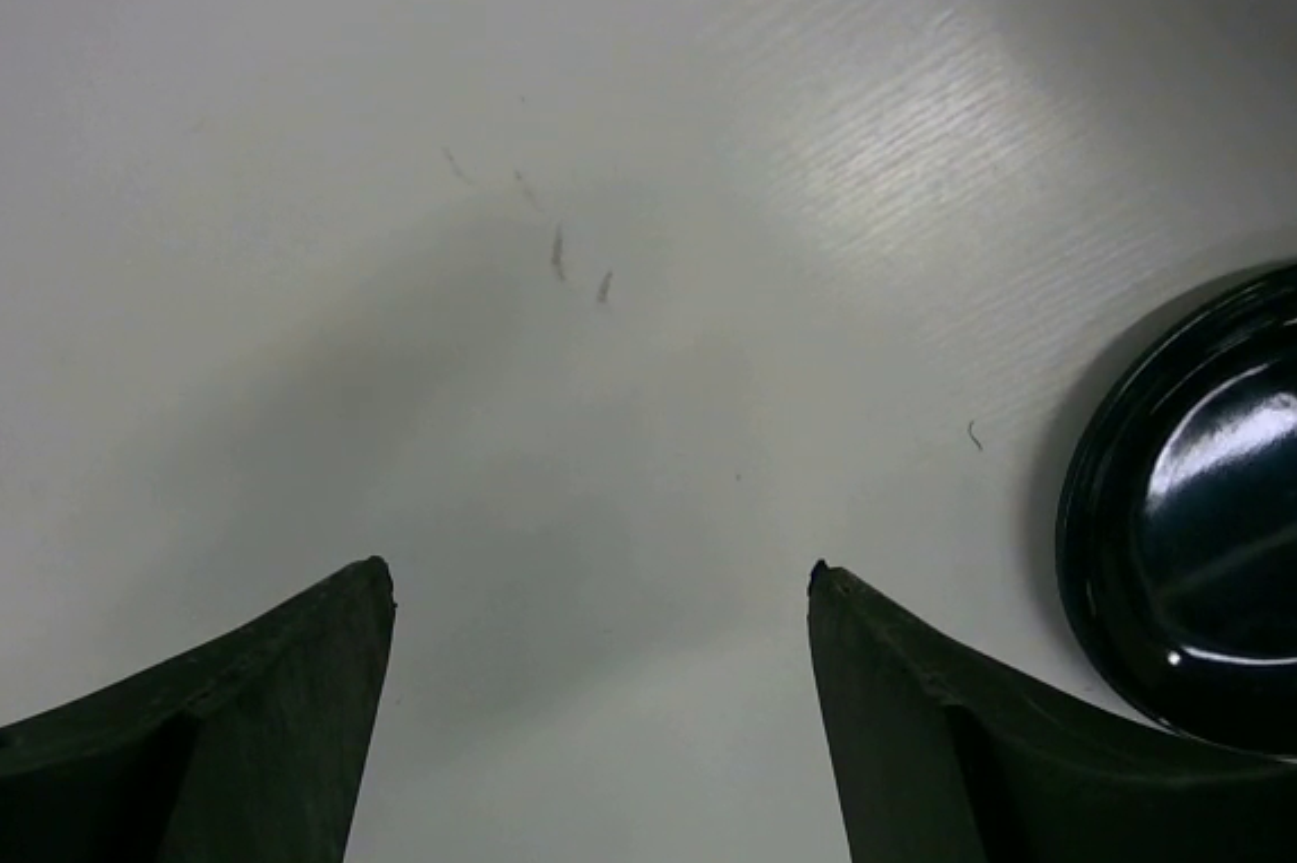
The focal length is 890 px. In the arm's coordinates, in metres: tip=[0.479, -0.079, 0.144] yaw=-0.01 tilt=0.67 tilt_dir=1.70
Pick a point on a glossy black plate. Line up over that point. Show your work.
Glossy black plate: at (1205, 520)
Where the gripper would land: (663, 446)
Gap right in the image ≈ 0.163 m
Gap up in the image ≈ -0.020 m
Image right, in the arm's axes = (cos(yaw), sin(yaw)) = (cos(-0.01), sin(-0.01)) = (1.000, -0.010)
Image up, in the arm's axes = (-sin(yaw), cos(yaw)) = (0.010, 1.000)
Move = gap right × image right + gap up × image up = 0.163 × (1.000, -0.010) + (-0.020) × (0.010, 1.000) = (0.163, -0.022) m
Target = tip + move = (0.479, -0.079) + (0.163, -0.022) = (0.642, -0.101) m
Distance to move = √(0.163² + (-0.022)²) = 0.164 m
Lined up already (within 0.02 m)? 0.164 ≥ 0.02, so no
